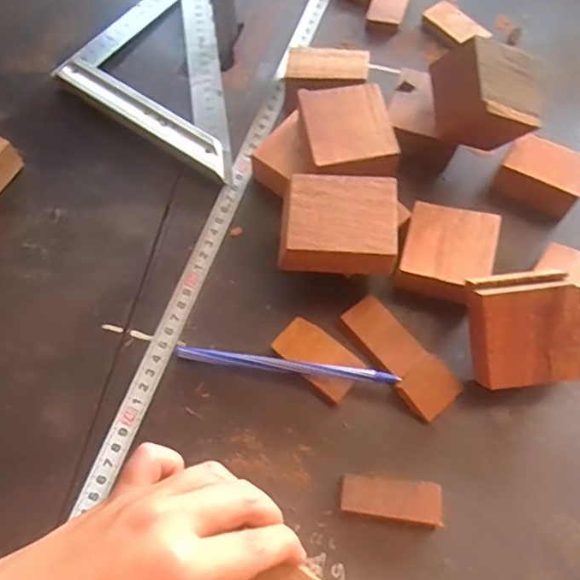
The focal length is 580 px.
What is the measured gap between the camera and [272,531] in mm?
286

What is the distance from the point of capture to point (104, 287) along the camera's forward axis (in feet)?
1.289

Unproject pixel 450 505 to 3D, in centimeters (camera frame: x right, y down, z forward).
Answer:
(9.1, 12.2, 33.2)

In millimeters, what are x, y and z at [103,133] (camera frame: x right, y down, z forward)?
(-146, -122, 444)

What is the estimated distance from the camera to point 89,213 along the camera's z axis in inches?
16.48

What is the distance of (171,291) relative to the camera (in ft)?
1.271

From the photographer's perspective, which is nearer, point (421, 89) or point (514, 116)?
point (514, 116)

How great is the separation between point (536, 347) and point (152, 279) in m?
0.246

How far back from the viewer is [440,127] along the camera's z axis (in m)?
0.394

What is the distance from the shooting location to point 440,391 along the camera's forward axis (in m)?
0.349

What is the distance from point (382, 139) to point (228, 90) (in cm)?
15.5

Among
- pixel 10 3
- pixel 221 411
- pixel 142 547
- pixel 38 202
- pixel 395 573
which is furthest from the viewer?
pixel 10 3

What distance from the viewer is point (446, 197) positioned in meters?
0.425

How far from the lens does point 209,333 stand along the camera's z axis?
381 mm

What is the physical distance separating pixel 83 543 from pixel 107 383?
0.128m

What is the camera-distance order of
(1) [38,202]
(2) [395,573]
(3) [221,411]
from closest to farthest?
1. (2) [395,573]
2. (3) [221,411]
3. (1) [38,202]

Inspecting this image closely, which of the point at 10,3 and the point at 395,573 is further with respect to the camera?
the point at 10,3

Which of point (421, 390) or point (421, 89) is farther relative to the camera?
point (421, 89)

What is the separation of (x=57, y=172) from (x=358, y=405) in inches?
11.27

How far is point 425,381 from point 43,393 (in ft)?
0.786

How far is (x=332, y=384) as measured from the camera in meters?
0.354

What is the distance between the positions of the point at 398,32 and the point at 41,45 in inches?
11.88

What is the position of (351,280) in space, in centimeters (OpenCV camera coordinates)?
(4.1, -0.7, 39.3)
